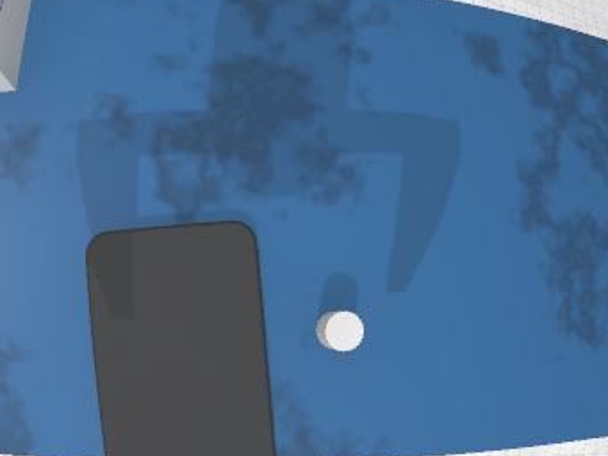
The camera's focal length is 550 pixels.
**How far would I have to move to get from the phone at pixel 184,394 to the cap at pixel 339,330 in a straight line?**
3 inches

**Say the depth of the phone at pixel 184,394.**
9 inches

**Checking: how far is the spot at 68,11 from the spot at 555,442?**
14 inches

